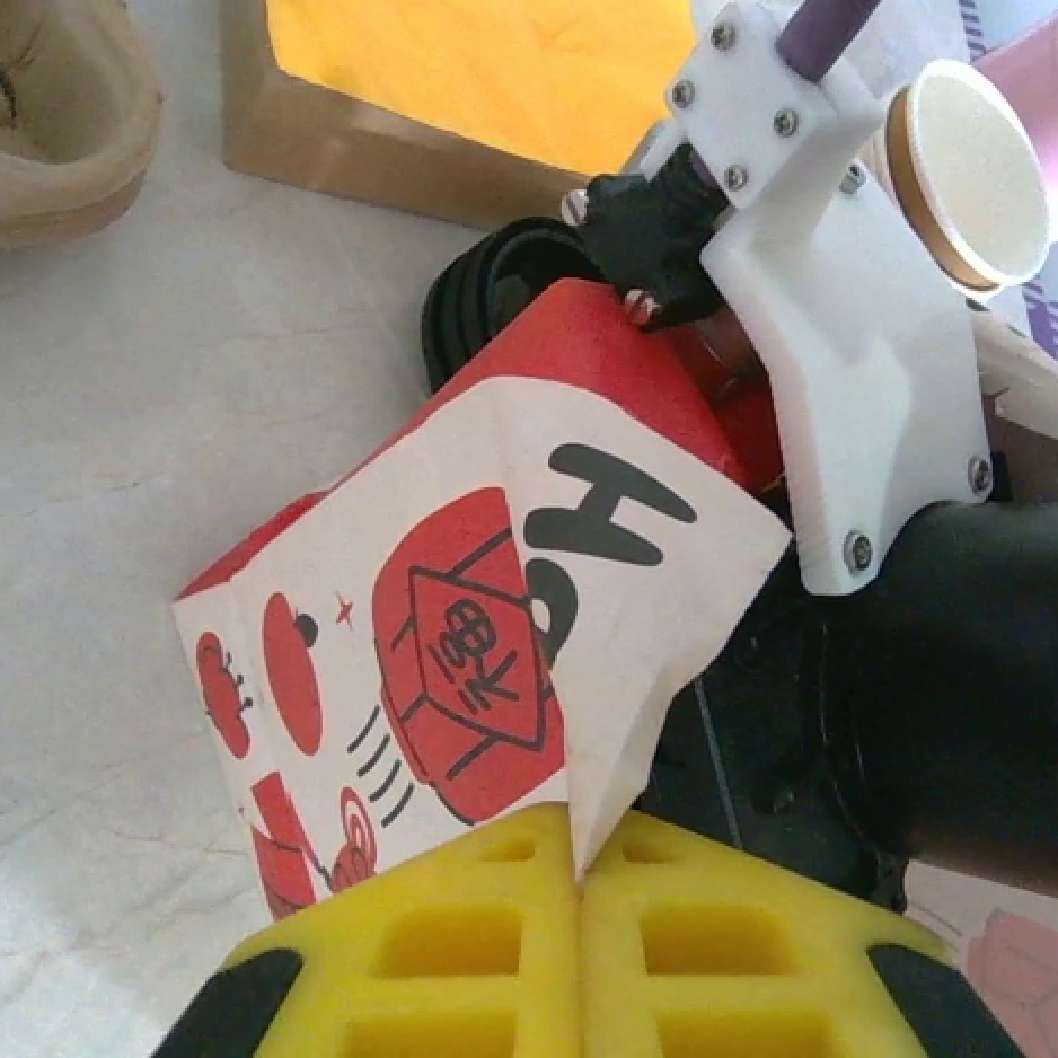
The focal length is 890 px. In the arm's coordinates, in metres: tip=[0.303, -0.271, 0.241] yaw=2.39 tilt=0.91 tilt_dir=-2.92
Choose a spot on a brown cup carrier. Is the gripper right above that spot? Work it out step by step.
Brown cup carrier: pixel (10, 104)
Going straight down, the gripper lands at: (145, 791)
Offset right in the picture: about -0.063 m
Offset up in the picture: about 0.194 m
Picture right, in the arm's axes = (cos(yaw), sin(yaw)) = (cos(2.39), sin(2.39)) = (-0.731, 0.683)
Picture up, in the arm's axes = (-sin(yaw), cos(yaw)) = (-0.683, -0.731)
Move = offset right * picture right + offset up * picture up = -0.063 * (-0.731, 0.683) + 0.194 * (-0.683, -0.731) = (-0.086, -0.185) m
New position = tip + move = (0.303, -0.271) + (-0.086, -0.185) = (0.217, -0.456) m
Distance to move = sqrt((-0.086)^2 + (-0.185)^2) = 0.204 m
Lined up (within 0.02 m)? 0.204 >= 0.02, so no
